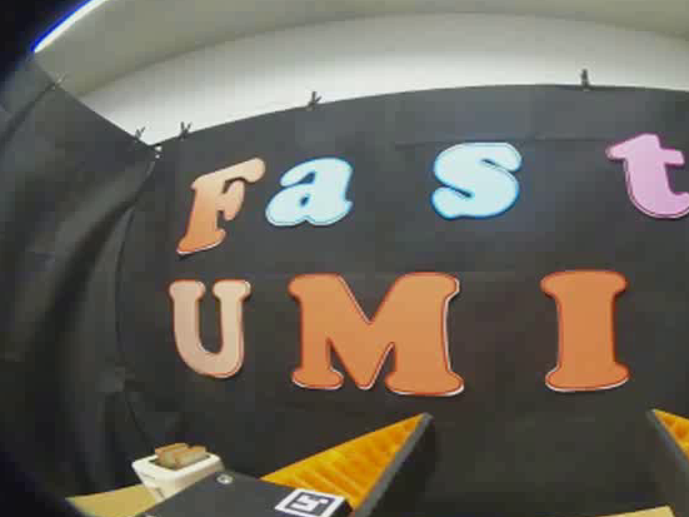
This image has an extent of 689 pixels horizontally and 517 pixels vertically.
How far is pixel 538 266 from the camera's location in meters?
0.669

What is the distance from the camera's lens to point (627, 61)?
0.885m

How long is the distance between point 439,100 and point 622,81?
23.20 inches

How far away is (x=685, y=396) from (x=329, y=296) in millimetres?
764

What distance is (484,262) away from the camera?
2.335 feet

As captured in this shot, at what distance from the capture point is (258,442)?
2.722 feet

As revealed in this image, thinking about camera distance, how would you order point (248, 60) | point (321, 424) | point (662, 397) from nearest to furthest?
point (662, 397) < point (321, 424) < point (248, 60)

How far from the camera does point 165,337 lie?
1.019m

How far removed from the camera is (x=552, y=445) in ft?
1.902

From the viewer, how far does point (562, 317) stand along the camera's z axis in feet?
2.061

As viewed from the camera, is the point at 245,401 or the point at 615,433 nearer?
the point at 615,433

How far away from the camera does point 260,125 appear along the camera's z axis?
3.427 feet

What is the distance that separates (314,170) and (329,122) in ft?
0.451

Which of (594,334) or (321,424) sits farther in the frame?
(321,424)

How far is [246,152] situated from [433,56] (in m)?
0.602

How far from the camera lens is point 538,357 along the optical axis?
63.0 cm

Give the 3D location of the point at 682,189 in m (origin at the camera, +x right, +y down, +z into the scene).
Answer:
(0.672, -0.191, 0.583)

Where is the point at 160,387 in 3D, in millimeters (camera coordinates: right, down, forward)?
(-568, 318, 1000)

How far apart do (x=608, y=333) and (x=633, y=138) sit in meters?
0.447

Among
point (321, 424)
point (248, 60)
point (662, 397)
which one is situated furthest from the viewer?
point (248, 60)

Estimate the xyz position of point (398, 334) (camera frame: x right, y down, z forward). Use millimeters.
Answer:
(104, 149, 746)

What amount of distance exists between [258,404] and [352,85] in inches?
35.56
